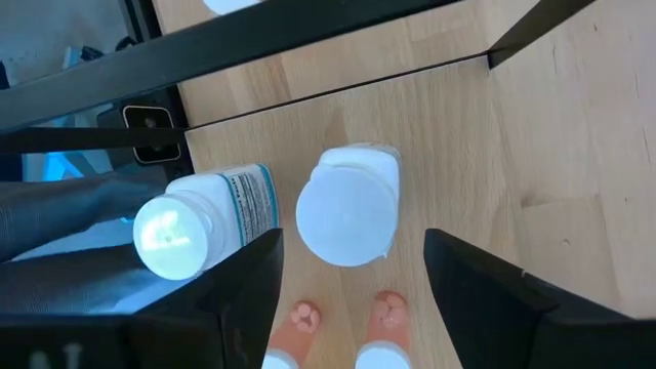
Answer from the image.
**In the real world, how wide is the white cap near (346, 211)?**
3.8 centimetres

